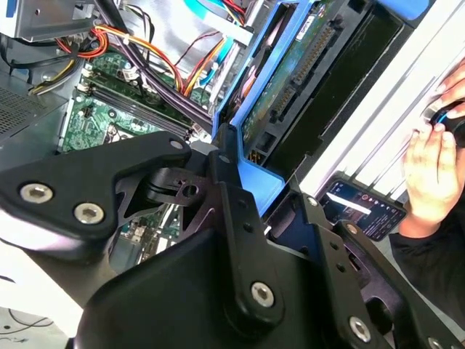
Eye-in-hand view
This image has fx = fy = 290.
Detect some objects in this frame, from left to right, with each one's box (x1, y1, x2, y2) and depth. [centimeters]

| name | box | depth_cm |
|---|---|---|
| green motherboard | [59, 52, 209, 239] | 37.9 |
| black smartphone | [318, 177, 406, 241] | 49.1 |

